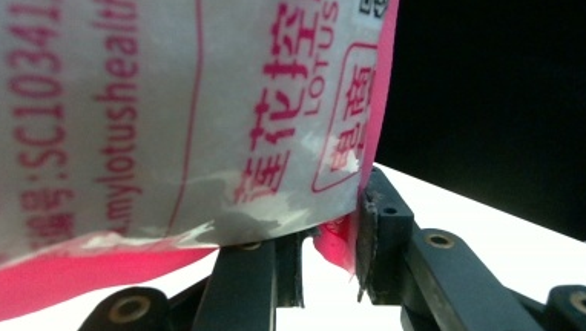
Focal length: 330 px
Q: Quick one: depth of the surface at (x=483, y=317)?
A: Approx. 51mm
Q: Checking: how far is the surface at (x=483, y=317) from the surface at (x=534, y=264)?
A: Approx. 219mm
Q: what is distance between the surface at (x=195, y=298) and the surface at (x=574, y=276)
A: Approx. 256mm
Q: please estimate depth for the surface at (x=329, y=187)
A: Approx. 77mm
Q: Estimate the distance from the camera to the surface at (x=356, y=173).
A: Approx. 81mm
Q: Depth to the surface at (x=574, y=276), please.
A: Approx. 215mm
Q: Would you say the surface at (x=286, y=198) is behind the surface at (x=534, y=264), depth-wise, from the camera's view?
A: No
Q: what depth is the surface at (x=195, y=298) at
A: Approx. 67mm
